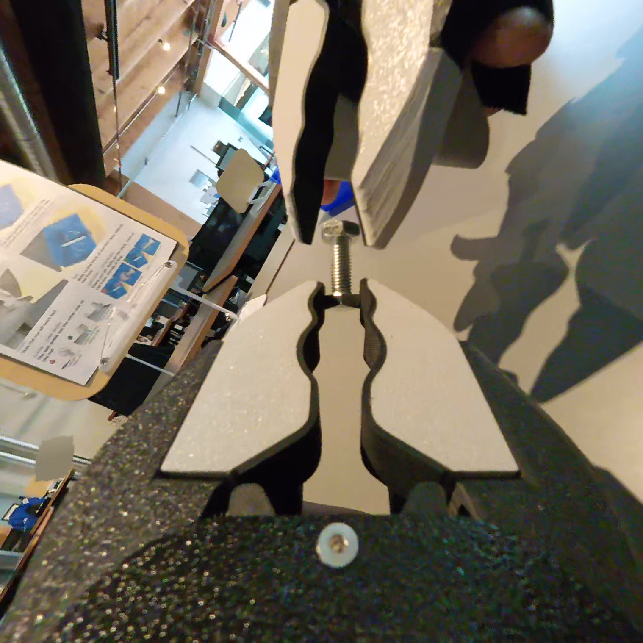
<question>between the spot at pixel 129,402 and the spot at pixel 426,446 which is further from camera</question>
<answer>The spot at pixel 129,402.</answer>
<question>What's the depth of the spot at pixel 528,422 in this frame (inches)?</question>
<answer>2.8 inches.</answer>
<question>Which of the two, the spot at pixel 629,497 or the spot at pixel 148,467, is further from the camera?</question>
<answer>The spot at pixel 629,497.</answer>
<question>If I'm looking through this camera, how far away is the spot at pixel 413,374 (inches)?</question>
<answer>3.3 inches.</answer>
<question>Distance, the spot at pixel 129,402 to the spot at pixel 629,497 (inches)?</question>
<answer>117.7 inches.</answer>
<question>Range to the spot at pixel 386,172 (inches)?</question>
<answer>4.0 inches.</answer>
